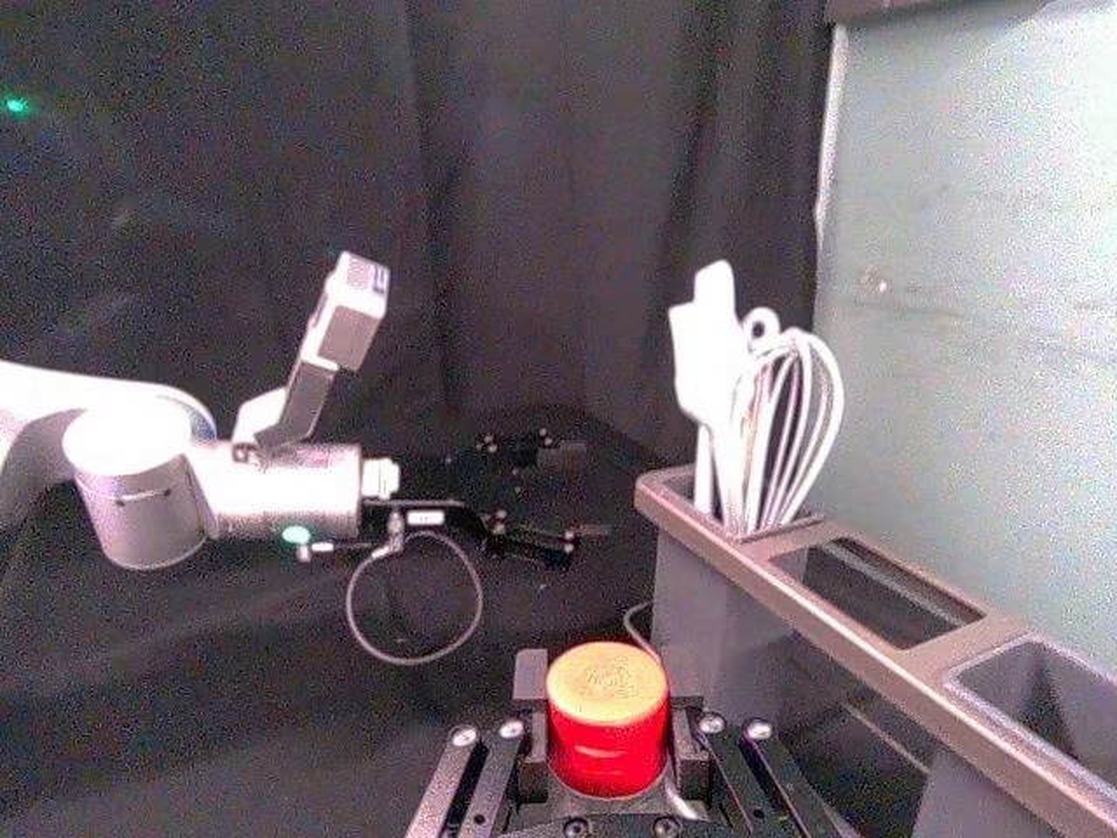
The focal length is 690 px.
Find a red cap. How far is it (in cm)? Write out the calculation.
Position in the image: (608, 716)
Endpoints: (607, 641), (607, 796)
Span in the image = 796 − 641 = 155 px
Real span ≈ 2.7 cm
Depth = focal length × real span / span in the image = 690 × 2.7 / 155 = 12.0 cm
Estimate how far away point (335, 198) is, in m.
0.75
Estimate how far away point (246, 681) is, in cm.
41.9
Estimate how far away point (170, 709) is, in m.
0.40
